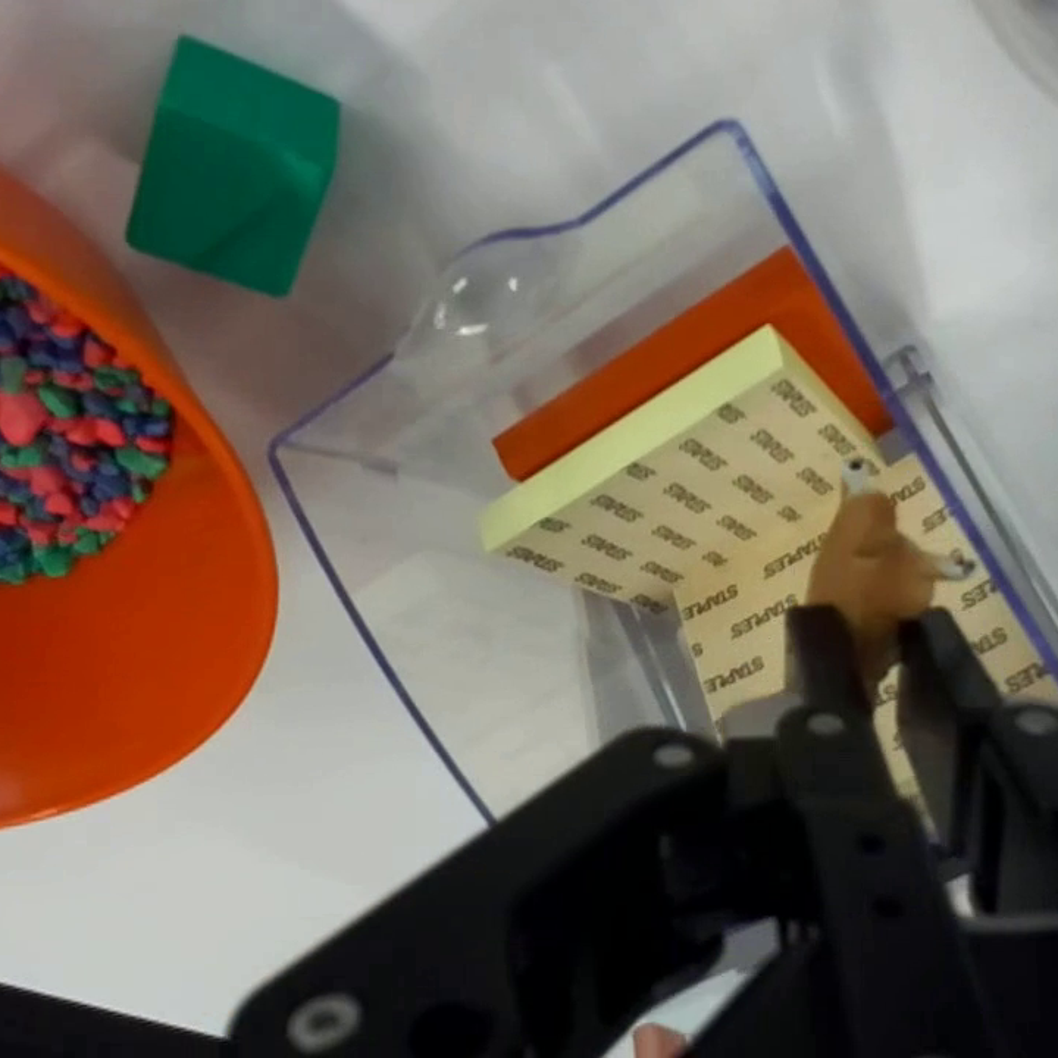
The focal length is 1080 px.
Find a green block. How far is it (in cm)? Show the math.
Pixel: (240, 152)
Edges: (200, 269), (268, 70)
Size in pixels = sqrt((268 - 200)**2 + (269 - 70)**2) = 210 px
Actual size ~ 3.9 cm
Depth = focal length * actual size / size in pixels = 1080 * 3.9 / 210 = 20.1 cm
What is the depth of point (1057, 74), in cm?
16.0
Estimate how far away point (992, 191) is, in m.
0.250
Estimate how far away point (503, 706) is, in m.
0.350
